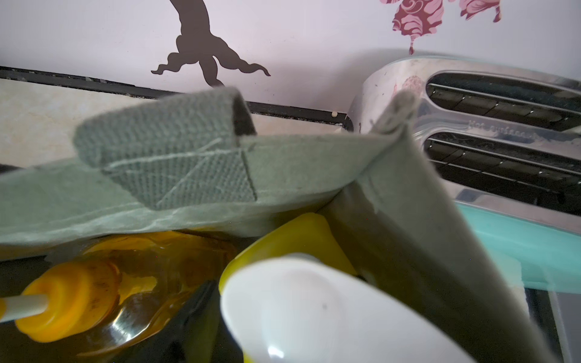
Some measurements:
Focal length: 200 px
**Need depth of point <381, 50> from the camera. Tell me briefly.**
About 12.7in from the camera.

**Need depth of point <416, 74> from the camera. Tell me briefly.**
About 7.5in from the camera.

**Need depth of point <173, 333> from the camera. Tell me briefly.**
About 2.5in from the camera.

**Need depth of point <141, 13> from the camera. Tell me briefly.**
About 12.9in from the camera.

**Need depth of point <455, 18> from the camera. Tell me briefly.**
About 10.6in from the camera.

